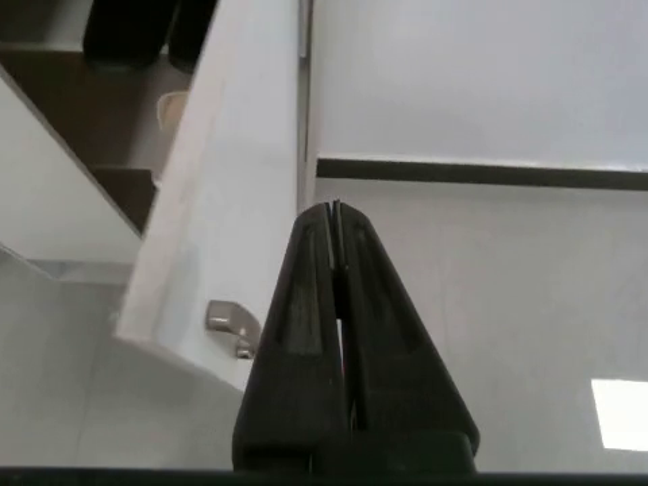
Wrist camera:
Question: Length of the straight line joining the point at <393, 212> and the point at <224, 407> in cm?
Answer: It's about 63.4 cm.

Question: Need the farther of the point at <224, 407> and the point at <10, 99> from the camera.
Answer: The point at <224, 407> is deeper.

Question: how far apart the point at <571, 34> and the point at <581, 259>
In cm, please.
Answer: 60.9 cm

Question: Could you tell me how far apart the point at <396, 227> and the point at <537, 347> really are in cm?
Answer: They're about 43.4 cm apart.

Question: Is the point at <571, 34> nearer to the camera than the point at <393, 212>, or the other way round?
Answer: the point at <571, 34>

Question: What depth does the camera see the point at <581, 259> at in cm?
Answer: Estimated at 113.1 cm.

Question: Give me the range from the camera to the point at <396, 227>. In cm, please.
Answer: The camera is 115.4 cm from the point at <396, 227>.

